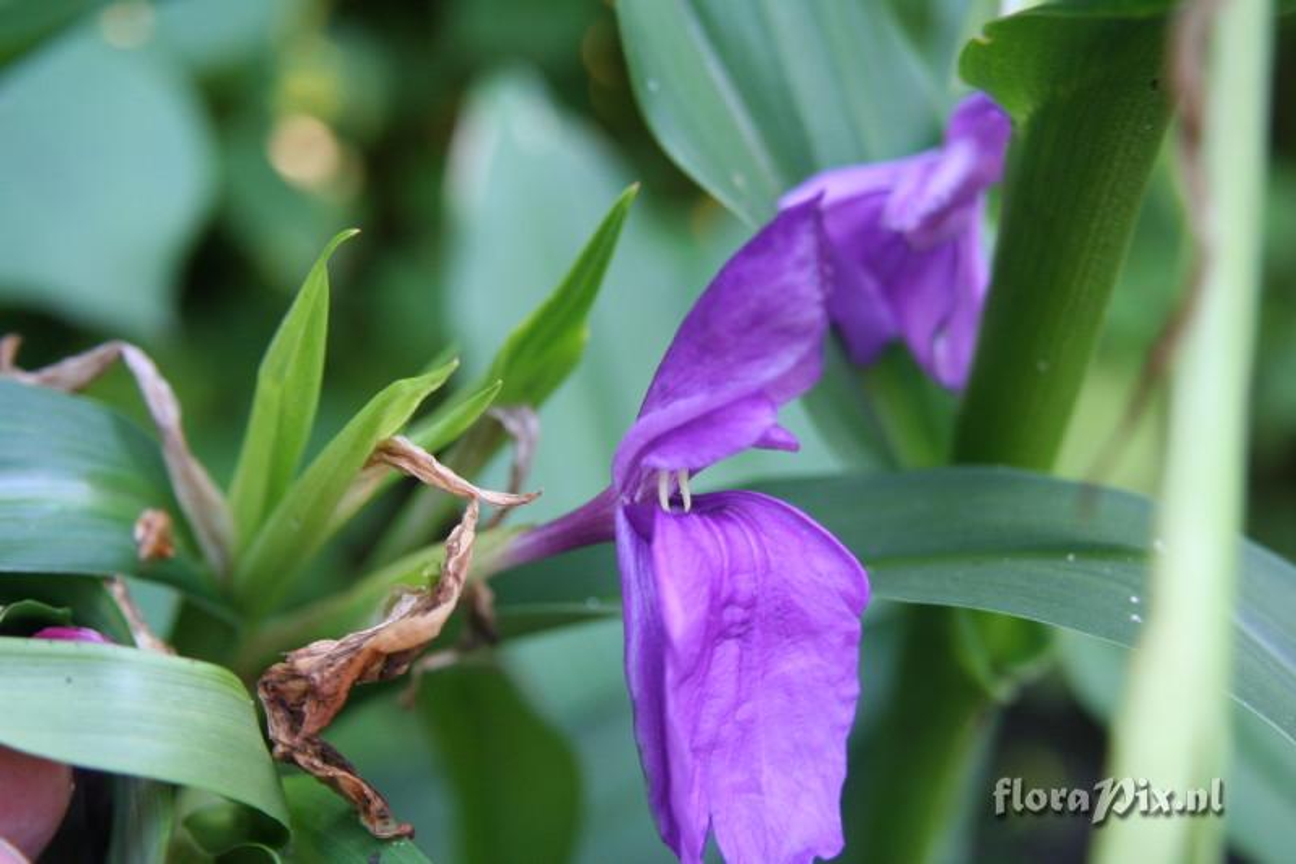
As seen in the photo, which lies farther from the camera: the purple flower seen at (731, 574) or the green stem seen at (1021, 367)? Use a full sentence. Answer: Comparing how far the purple flower seen at (731, 574) and the green stem seen at (1021, 367) are from the camera, the farther is the green stem.
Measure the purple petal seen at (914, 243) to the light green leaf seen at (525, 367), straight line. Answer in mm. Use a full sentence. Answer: The straight-line distance between the purple petal seen at (914, 243) and the light green leaf seen at (525, 367) is 42 mm.
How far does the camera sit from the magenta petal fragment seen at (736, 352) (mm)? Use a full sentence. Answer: The magenta petal fragment seen at (736, 352) sits 186 mm from the camera.
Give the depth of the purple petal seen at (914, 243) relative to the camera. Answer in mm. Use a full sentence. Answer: The camera is separated from the purple petal seen at (914, 243) by 222 mm.
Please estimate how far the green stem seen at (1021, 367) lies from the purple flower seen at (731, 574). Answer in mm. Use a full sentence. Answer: The Euclidean distance from the green stem seen at (1021, 367) to the purple flower seen at (731, 574) measures 50 mm.
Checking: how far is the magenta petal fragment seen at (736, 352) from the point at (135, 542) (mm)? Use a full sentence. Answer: In the real scene, the magenta petal fragment seen at (736, 352) and the point at (135, 542) are separated by 60 mm, point to point.
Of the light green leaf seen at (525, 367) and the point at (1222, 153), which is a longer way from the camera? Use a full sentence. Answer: In terms of distance to the camera, between the light green leaf seen at (525, 367) and the point at (1222, 153) the larger belongs to the light green leaf seen at (525, 367).
